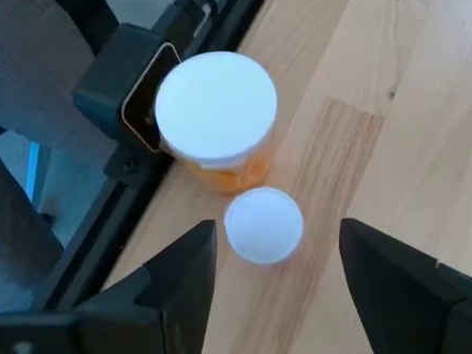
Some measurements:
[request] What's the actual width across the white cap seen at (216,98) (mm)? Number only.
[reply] 45
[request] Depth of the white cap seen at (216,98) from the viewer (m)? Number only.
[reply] 0.130
